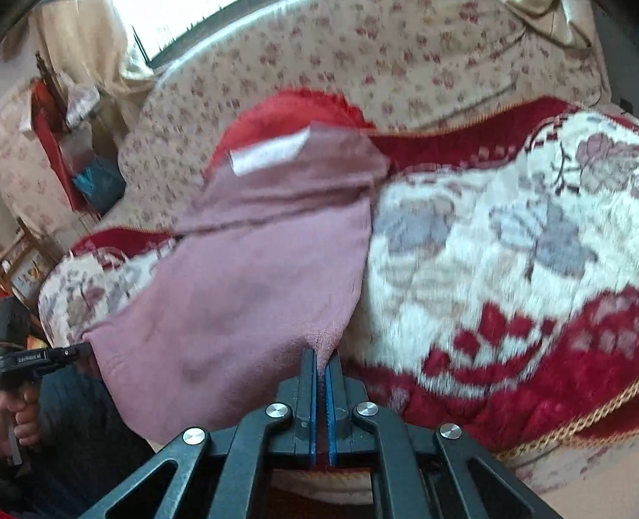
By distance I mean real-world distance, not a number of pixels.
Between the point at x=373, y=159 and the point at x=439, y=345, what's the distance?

34.7 cm.

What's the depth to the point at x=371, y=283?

24.1 cm.

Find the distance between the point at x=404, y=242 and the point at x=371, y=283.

6.1 cm.

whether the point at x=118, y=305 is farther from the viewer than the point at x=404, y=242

Yep.

